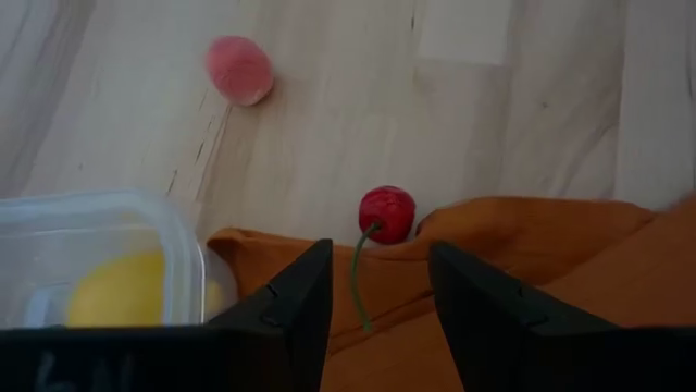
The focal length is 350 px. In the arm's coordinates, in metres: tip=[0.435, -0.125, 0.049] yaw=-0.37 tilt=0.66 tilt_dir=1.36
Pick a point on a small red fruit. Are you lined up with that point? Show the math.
Small red fruit: pixel (387, 205)
Spot straight below the gripper: (385, 269)
Error right in the image ≈ 0.001 m
Error up in the image ≈ 0.025 m
Image right, in the arm's axes = (cos(yaw), sin(yaw)) = (cos(-0.37), sin(-0.37)) = (0.932, -0.362)
Image up, in the arm's axes = (-sin(yaw), cos(yaw)) = (0.362, 0.932)
Move = error right · image right + error up · image up = 0.001 · (0.932, -0.362) + 0.025 · (0.362, 0.932) = (0.010, 0.023) m
New position = tip + move = (0.435, -0.125) + (0.010, 0.023) = (0.445, -0.102) m
Length of the move = √(0.010² + 0.023²) = 0.025 m
Lined up (within 0.02 m)? 0.025 ≥ 0.02, so no
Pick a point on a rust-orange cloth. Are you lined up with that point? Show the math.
Rust-orange cloth: pixel (605, 252)
Spot straight below the gripper: (385, 269)
Error right in the image ≈ 0.082 m
Error up in the image ≈ 0.005 m
Image right, in the arm's axes = (cos(yaw), sin(yaw)) = (cos(-0.37), sin(-0.37)) = (0.932, -0.362)
Image up, in the arm's axes = (-sin(yaw), cos(yaw)) = (0.362, 0.932)
Move = error right · image right + error up · image up = 0.082 · (0.932, -0.362) + 0.005 · (0.362, 0.932) = (0.078, -0.025) m
New position = tip + move = (0.435, -0.125) + (0.078, -0.025) = (0.513, -0.150) m
Length of the move = √(0.078² + (-0.025)²) = 0.082 m
Lined up (within 0.02 m)? 0.082 ≥ 0.02, so no
